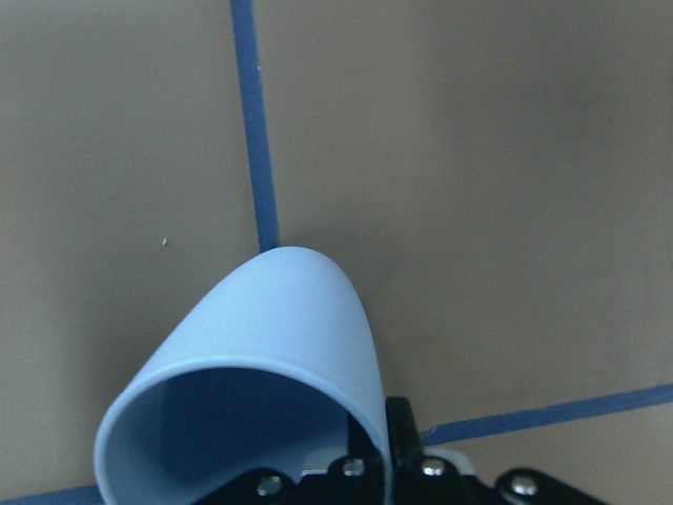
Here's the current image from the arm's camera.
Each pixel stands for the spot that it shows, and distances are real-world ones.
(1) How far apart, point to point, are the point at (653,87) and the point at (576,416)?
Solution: I'd say 17.3 cm.
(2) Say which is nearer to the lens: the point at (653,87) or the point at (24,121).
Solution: Should be the point at (24,121).
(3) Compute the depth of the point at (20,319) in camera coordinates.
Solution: Somewhere near 21.9 cm.
